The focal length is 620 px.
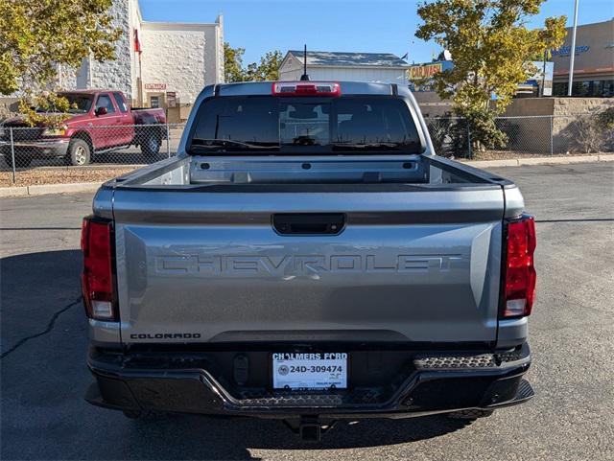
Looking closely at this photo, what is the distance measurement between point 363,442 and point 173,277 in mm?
1663

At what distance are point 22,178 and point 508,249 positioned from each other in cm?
1436

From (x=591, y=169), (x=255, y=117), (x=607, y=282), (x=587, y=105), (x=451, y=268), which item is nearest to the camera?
(x=451, y=268)

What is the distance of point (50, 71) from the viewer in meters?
14.1

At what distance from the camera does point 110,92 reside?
1788 centimetres

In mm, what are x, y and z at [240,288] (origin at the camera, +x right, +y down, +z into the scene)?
(-294, 254, 2752)

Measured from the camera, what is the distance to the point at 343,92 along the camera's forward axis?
466 cm

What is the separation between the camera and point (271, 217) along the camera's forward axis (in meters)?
2.70

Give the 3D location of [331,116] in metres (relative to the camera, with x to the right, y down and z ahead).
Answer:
(0.19, -0.86, 4.71)

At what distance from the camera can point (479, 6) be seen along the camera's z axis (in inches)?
714

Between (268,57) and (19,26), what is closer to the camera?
(19,26)

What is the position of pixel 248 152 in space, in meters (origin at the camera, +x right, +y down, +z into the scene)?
(-0.43, -0.58, 4.65)

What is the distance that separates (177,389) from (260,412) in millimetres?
383

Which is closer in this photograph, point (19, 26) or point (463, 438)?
point (463, 438)

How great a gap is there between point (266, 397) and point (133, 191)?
3.63 ft

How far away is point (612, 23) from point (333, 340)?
53.0m

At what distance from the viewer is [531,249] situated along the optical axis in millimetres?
2840

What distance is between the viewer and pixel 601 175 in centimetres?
1595

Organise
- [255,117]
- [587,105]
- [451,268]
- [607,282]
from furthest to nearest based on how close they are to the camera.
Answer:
[587,105] > [607,282] > [255,117] > [451,268]

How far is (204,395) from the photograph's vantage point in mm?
2785

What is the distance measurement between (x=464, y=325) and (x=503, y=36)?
1665 cm

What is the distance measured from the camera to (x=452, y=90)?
67.5 ft
